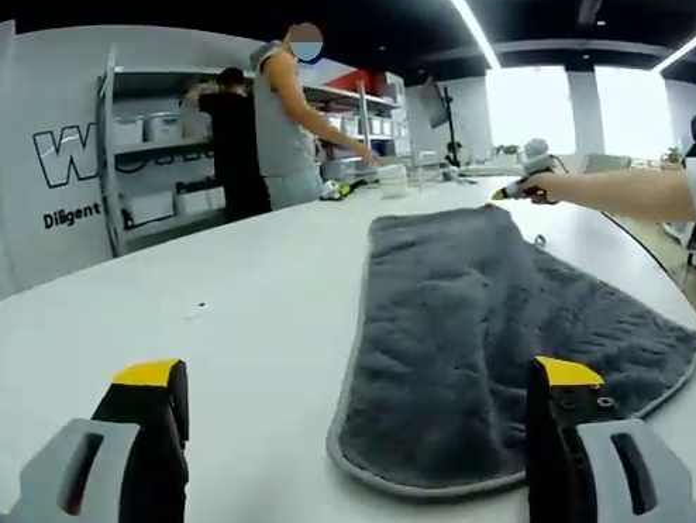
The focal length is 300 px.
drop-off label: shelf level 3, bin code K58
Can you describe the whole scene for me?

A wide white table fills much of the view, with a grey cloth lying on it and black and yellow gripper jaws in front. Two people stand on the far side near metal shelves holding bins, and someone's arm reaches in from the right holding a device. Bright windows and strip lights light up the room.

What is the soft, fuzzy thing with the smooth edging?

It is a plush grey cloth or mat.

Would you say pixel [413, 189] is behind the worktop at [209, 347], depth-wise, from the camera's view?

yep

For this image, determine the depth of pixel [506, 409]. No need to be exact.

149 mm

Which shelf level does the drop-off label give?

The label gives shelf level 3.

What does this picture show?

A gripper's two jaws reach over a white table with a fluffy grey cloth on it, while people are busy nearby in a bright room.

